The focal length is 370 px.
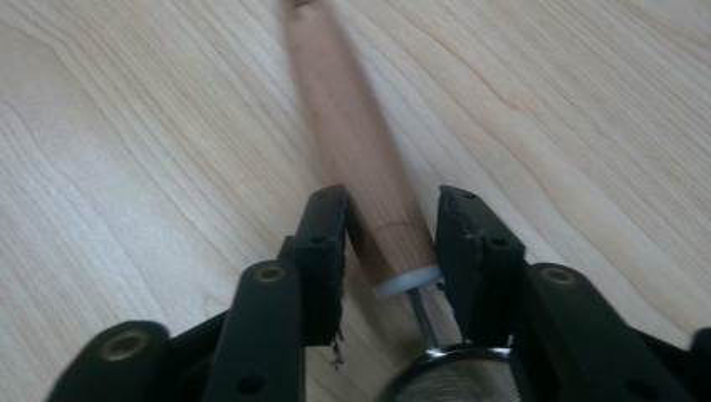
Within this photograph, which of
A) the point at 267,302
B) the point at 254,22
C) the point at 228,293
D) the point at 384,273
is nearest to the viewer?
the point at 267,302

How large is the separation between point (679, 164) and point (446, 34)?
107mm

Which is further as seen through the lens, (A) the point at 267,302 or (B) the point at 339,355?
(B) the point at 339,355

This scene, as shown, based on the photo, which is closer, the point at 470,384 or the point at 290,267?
the point at 290,267

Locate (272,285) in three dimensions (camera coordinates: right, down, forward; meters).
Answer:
(-0.015, 0.015, 0.065)

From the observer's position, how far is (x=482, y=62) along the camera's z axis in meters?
0.147

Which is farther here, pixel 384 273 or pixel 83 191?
pixel 83 191

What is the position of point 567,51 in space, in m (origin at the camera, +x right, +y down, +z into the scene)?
(0.090, -0.063, 0.153)

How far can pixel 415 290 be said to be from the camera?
0.390ft

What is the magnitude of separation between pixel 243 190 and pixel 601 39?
6.35 inches

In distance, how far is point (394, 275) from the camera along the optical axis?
0.299ft

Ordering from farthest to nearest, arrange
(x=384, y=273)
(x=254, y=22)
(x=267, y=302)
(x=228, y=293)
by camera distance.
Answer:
(x=254, y=22), (x=228, y=293), (x=384, y=273), (x=267, y=302)

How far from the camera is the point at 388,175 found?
9.8cm

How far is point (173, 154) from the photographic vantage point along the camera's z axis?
0.409ft

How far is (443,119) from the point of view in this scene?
139 mm

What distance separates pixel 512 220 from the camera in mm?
132

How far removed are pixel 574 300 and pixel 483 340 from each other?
0.022 meters

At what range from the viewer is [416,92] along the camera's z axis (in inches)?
5.54

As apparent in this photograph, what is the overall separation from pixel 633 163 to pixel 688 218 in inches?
1.13

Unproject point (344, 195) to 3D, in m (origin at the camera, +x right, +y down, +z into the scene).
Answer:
(-0.003, -0.001, 0.095)

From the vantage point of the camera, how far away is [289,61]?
5.45 inches

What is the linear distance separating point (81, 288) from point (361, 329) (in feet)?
0.288

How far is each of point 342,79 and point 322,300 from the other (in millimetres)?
69
